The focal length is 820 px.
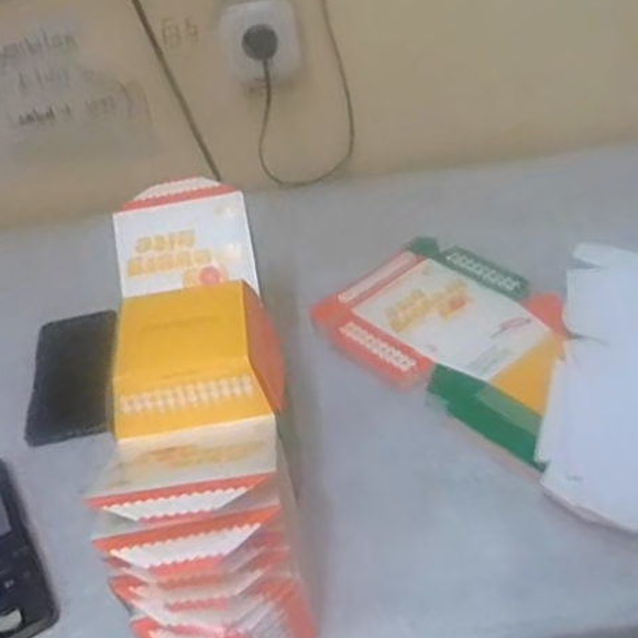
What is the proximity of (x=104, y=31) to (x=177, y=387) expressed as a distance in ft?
1.725

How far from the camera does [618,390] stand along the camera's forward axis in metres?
0.635

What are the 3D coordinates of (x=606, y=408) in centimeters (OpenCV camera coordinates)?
(22.0, 6.8, 62.1)

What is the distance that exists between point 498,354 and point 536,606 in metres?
0.222

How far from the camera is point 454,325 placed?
0.731m

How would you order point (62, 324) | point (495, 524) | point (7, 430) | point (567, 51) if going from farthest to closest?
point (567, 51), point (62, 324), point (7, 430), point (495, 524)

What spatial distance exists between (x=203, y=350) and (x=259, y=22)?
44.0 cm

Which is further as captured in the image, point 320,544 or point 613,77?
point 613,77

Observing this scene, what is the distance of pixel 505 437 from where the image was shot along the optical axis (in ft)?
2.046

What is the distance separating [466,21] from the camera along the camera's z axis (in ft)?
3.006

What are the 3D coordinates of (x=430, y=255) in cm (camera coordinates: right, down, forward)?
(11.4, -6.4, 82.9)

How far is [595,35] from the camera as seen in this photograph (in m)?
0.918

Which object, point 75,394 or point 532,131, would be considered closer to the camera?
point 75,394

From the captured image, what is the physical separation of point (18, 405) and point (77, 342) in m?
0.085

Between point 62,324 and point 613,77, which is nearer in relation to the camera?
point 62,324

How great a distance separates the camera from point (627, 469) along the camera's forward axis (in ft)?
1.897

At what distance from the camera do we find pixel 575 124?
97.2 centimetres

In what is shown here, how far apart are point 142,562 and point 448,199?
616mm

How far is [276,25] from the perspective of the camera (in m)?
0.856

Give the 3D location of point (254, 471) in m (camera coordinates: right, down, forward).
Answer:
(-0.036, 0.086, 0.459)

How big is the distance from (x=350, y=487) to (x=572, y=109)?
575 millimetres

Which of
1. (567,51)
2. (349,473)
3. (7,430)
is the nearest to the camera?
(349,473)

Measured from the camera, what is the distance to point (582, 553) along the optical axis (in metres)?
0.557
